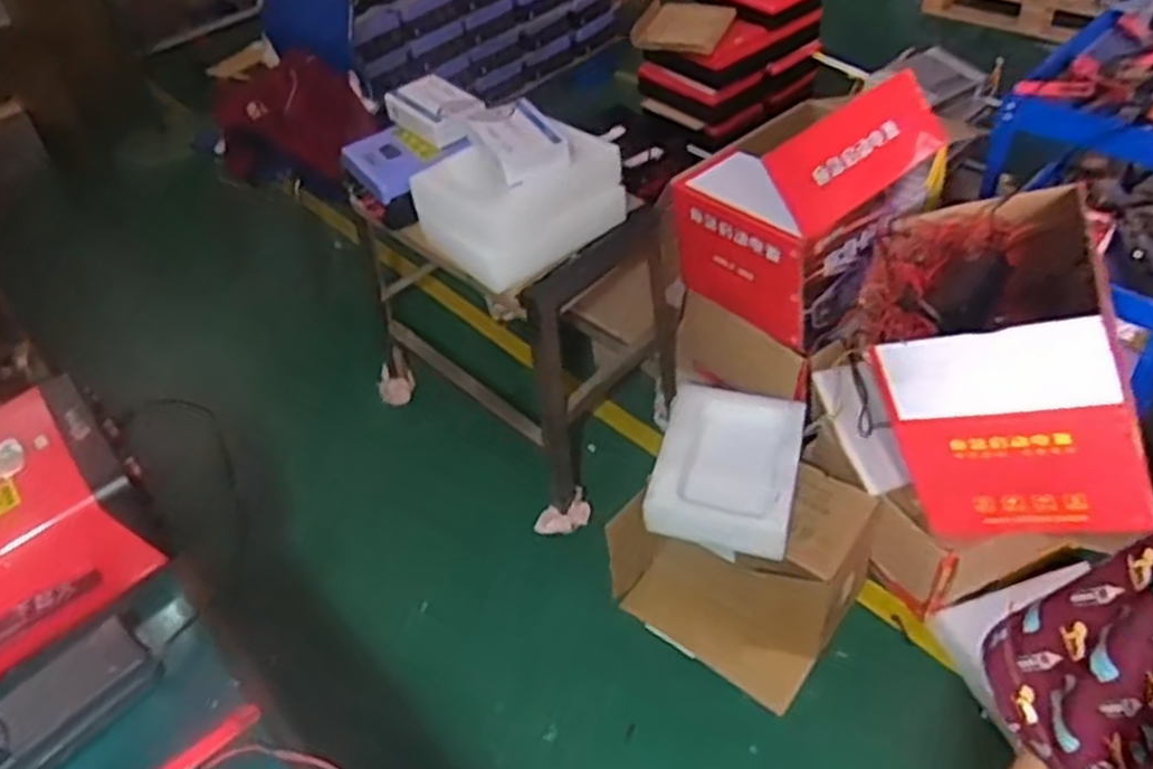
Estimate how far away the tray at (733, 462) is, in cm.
147.2
